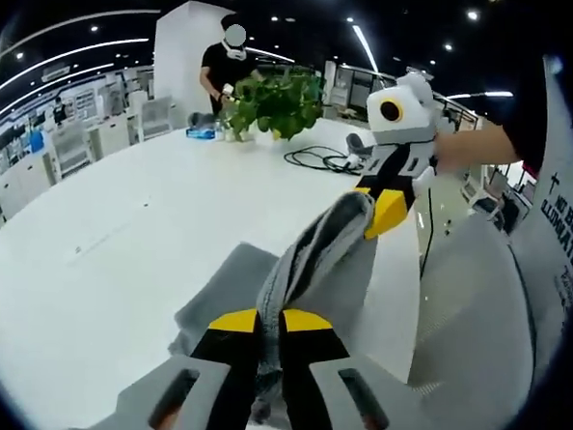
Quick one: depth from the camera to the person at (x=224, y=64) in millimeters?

1223 millimeters

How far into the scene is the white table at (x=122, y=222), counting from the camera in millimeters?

339 millimeters

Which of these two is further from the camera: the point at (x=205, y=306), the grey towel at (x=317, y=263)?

the point at (x=205, y=306)

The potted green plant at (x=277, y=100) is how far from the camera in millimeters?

623 millimeters

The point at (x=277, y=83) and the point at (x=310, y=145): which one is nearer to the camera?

the point at (x=277, y=83)

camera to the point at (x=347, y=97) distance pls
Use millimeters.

5791 millimeters

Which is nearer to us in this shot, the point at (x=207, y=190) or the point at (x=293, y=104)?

the point at (x=207, y=190)

